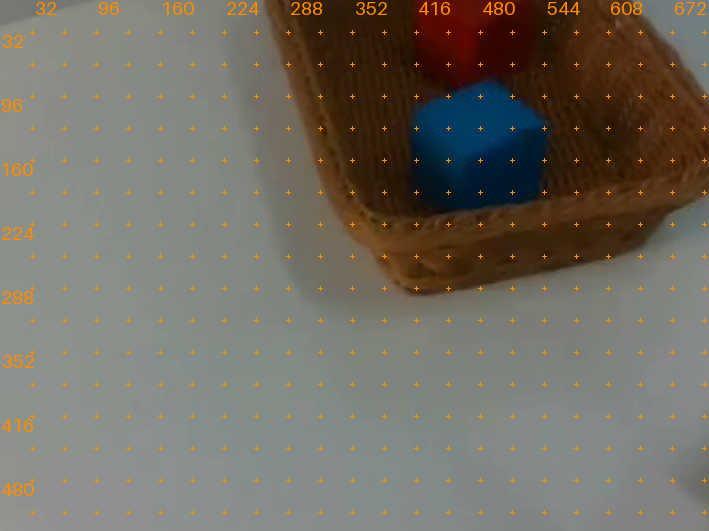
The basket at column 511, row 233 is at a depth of four hundred eighty-five millimetres.
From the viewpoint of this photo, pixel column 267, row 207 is five hundred eighty-six millimetres away.
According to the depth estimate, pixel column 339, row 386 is four hundred ninety-five millimetres from the camera.
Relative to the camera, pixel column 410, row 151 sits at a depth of five hundred sixty-one millimetres.
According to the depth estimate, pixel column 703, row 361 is five hundred two millimetres from the camera.
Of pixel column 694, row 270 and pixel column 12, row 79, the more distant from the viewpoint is pixel column 12, row 79.
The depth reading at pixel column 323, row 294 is five hundred thirty-eight millimetres.
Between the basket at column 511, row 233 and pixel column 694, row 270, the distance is one hundred eighteen millimetres.
